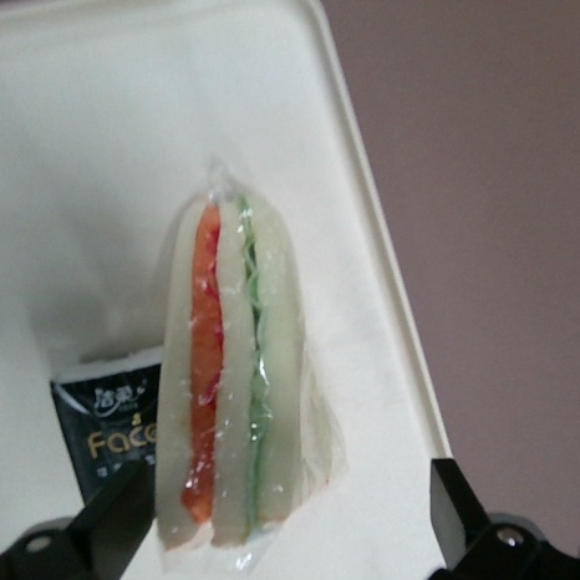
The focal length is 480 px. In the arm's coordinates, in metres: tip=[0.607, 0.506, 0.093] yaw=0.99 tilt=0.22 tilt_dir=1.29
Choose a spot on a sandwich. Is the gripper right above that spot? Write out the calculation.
Sandwich: at (227, 374)
Going straight down, the gripper lands at: (282, 429)
Gap right in the image: about -0.021 m
Gap up in the image: about 0.022 m
Image right, in the arm's axes = (cos(yaw), sin(yaw)) = (cos(0.99), sin(0.99)) = (0.549, 0.836)
Image up, in the arm's axes = (-sin(yaw), cos(yaw)) = (-0.836, 0.549)
Move = gap right * image right + gap up * image up = -0.021 * (0.549, 0.836) + 0.022 * (-0.836, 0.549) = (-0.030, -0.005) m
Target = tip + move = (0.607, 0.506) + (-0.030, -0.005) = (0.577, 0.501) m
Distance to move = sqrt((-0.030)^2 + (-0.005)^2) = 0.030 m
Lined up (within 0.02 m)? 0.030 >= 0.02, so no
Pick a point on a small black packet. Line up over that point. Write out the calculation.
Small black packet: at (107, 423)
Going straight down, the gripper lands at: (282, 429)
Gap right in the image: about -0.073 m
Gap up in the image: about -0.002 m
Image right, in the arm's axes = (cos(yaw), sin(yaw)) = (cos(0.99), sin(0.99)) = (0.549, 0.836)
Image up, in the arm's axes = (-sin(yaw), cos(yaw)) = (-0.836, 0.549)
Move = gap right * image right + gap up * image up = -0.073 * (0.549, 0.836) + (-0.002) * (-0.836, 0.549) = (-0.038, -0.062) m
Target = tip + move = (0.607, 0.506) + (-0.038, -0.062) = (0.569, 0.444) m
Distance to move = sqrt((-0.038)^2 + (-0.062)^2) = 0.073 m
Lined up before moving (within 0.02 m)? 0.073 >= 0.02, so no
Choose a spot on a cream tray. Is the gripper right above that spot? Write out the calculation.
Cream tray: at (71, 149)
Going straight down, the gripper lands at: (282, 429)
Gap right in the image: about -0.089 m
Gap up in the image: about 0.121 m
Image right, in the arm's axes = (cos(yaw), sin(yaw)) = (cos(0.99), sin(0.99)) = (0.549, 0.836)
Image up, in the arm's axes = (-sin(yaw), cos(yaw)) = (-0.836, 0.549)
Move = gap right * image right + gap up * image up = -0.089 * (0.549, 0.836) + 0.121 * (-0.836, 0.549) = (-0.150, -0.008) m
Target = tip + move = (0.607, 0.506) + (-0.150, -0.008) = (0.457, 0.498) m
Distance to move = sqrt((-0.150)^2 + (-0.008)^2) = 0.150 m
Lined up (within 0.02 m)? 0.150 >= 0.02, so no
